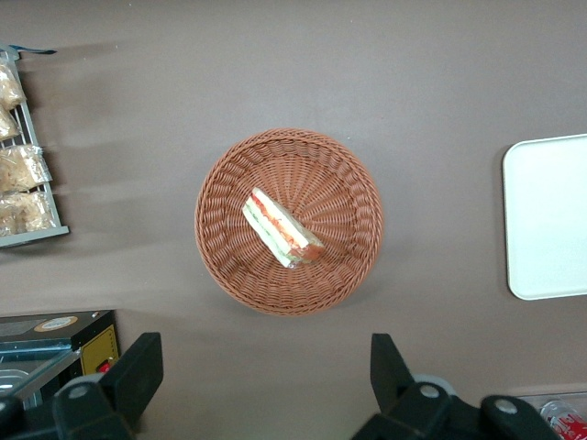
To line up with the gripper, the basket at [220, 247] must be moved to the right in this image.
Given the location of the basket at [220, 247], the move that brings the sandwich at [280, 230] there in camera terms is 10.3 cm left, 3.0 cm down and 8.3 cm forward.
